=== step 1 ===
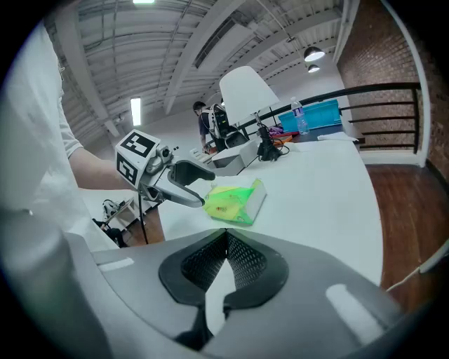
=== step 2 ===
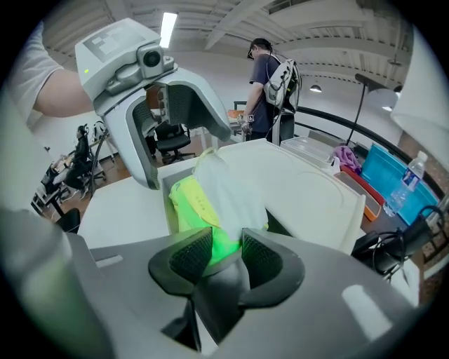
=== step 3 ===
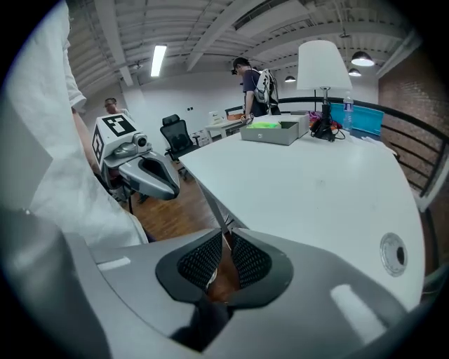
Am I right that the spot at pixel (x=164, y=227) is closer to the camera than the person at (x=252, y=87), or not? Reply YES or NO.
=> NO
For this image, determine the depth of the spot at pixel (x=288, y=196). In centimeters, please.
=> 17.9 cm
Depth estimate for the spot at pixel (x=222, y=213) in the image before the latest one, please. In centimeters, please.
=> 12.3 cm
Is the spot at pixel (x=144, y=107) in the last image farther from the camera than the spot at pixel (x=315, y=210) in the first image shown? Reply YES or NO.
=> YES
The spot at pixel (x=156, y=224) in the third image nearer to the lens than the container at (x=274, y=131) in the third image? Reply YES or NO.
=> NO
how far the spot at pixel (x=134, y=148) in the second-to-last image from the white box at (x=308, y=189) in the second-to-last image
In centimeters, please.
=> 20.0 cm
